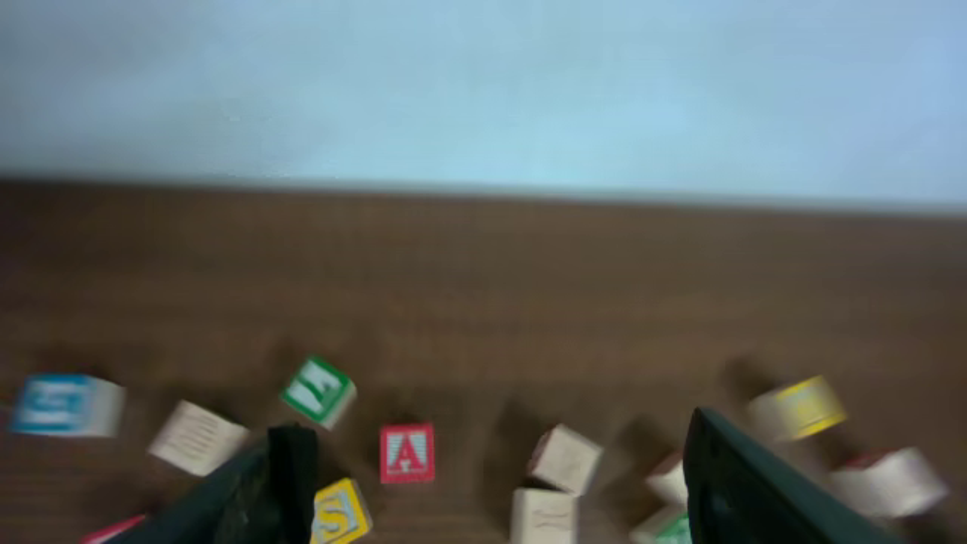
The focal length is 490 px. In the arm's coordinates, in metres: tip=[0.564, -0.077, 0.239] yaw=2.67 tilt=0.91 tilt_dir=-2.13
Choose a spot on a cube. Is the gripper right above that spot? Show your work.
Cube: pixel (68, 407)
Where the gripper would land: (434, 489)
Gap right in the image ~ -0.209 m
Gap up in the image ~ 0.037 m
Image right, in the arm's axes = (cos(yaw), sin(yaw)) = (cos(2.67), sin(2.67)) = (-0.891, 0.454)
Image up, in the arm's axes = (-sin(yaw), cos(yaw)) = (-0.454, -0.891)
Move = gap right * image right + gap up * image up = -0.209 * (-0.891, 0.454) + 0.037 * (-0.454, -0.891) = (0.169, -0.128) m
Target = tip + move = (0.564, -0.077) + (0.169, -0.128) = (0.733, -0.205) m
Distance to move = sqrt(0.169**2 + (-0.128)**2) = 0.212 m
Lined up (within 0.02 m)? 0.212 >= 0.02, so no
